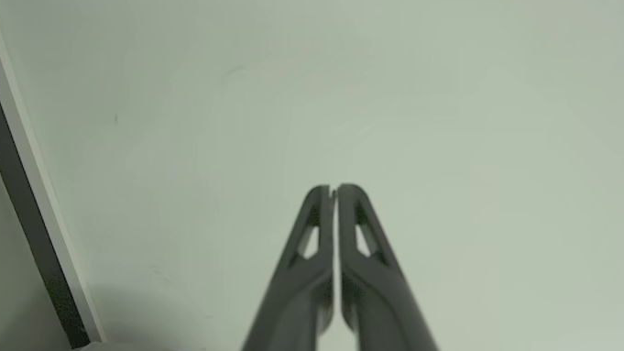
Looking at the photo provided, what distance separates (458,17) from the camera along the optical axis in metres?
0.55

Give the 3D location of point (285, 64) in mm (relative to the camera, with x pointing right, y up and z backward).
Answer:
(-34, 146, -584)

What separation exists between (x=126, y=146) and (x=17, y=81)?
0.544 ft

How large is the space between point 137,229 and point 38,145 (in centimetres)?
19.2

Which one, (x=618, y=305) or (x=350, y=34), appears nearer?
(x=350, y=34)

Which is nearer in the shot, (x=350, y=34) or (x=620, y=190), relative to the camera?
(x=350, y=34)

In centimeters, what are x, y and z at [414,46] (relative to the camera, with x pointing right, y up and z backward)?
(13.2, 16.6, -56.5)

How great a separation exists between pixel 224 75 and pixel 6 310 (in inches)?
20.06

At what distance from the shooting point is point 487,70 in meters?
0.58

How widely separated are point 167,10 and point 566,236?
0.68 m

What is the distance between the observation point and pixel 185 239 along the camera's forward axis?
2.418 ft

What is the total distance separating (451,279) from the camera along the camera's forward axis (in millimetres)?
758

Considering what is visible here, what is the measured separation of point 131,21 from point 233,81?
145 millimetres

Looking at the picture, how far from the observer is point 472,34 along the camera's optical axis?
0.55 m

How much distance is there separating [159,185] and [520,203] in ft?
1.81

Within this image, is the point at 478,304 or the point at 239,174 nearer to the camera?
the point at 239,174

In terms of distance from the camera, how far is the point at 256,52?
0.58 m

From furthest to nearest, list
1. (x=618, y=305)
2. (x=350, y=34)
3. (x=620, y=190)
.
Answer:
(x=618, y=305)
(x=620, y=190)
(x=350, y=34)

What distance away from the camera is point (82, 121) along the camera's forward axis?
637mm

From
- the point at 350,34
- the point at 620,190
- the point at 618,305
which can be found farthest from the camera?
the point at 618,305

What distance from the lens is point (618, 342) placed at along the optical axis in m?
0.82

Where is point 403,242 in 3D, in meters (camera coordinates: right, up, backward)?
(0.149, -0.108, -0.721)

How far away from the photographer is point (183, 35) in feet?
1.87
